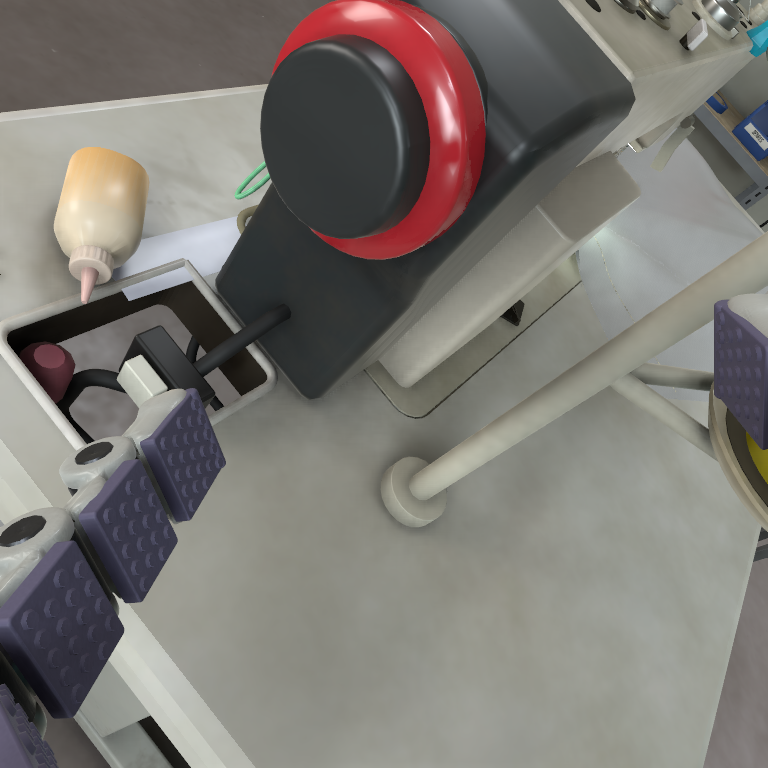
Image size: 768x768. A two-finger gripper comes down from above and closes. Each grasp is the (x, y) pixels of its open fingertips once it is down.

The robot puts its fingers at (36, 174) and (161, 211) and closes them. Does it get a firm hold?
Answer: Yes

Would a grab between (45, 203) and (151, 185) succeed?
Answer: No

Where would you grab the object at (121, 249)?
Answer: [[7, 233], [175, 229]]

